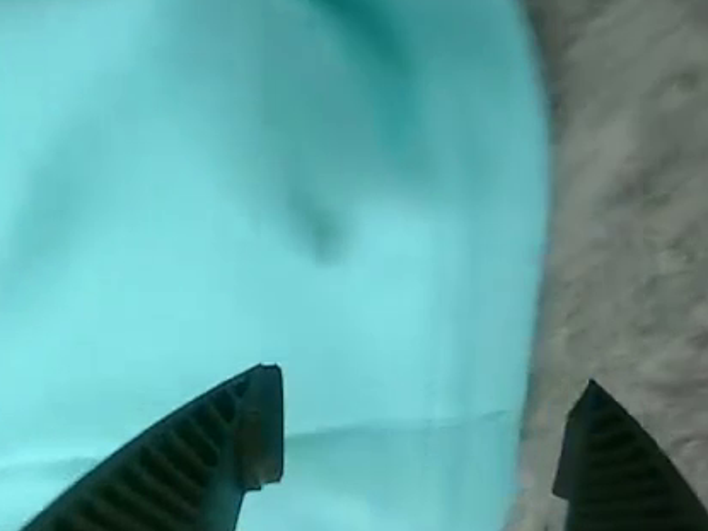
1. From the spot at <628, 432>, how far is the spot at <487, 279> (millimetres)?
around 46 millimetres
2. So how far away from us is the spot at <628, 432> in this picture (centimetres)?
around 10.8 centimetres
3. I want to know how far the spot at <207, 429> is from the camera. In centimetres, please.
around 11.2 centimetres
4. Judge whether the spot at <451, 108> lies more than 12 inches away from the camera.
no
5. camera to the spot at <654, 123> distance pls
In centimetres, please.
around 12.9 centimetres
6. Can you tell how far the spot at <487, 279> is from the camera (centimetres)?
around 14.7 centimetres
